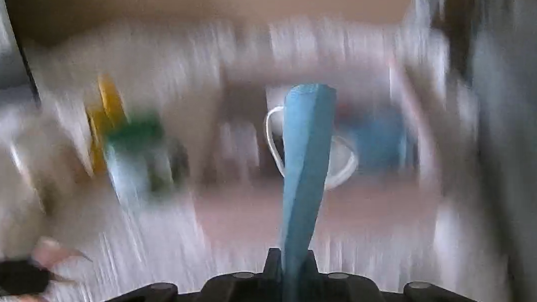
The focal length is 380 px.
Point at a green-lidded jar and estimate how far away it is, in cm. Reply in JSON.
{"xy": [148, 164], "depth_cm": 33.3}
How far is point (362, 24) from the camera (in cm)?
43.8
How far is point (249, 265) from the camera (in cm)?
30.5
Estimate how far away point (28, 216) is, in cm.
34.1
